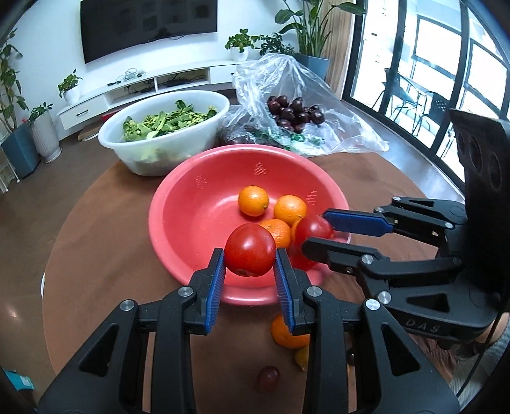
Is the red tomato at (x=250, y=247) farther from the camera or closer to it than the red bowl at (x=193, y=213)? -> closer
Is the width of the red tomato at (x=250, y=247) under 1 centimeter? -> no
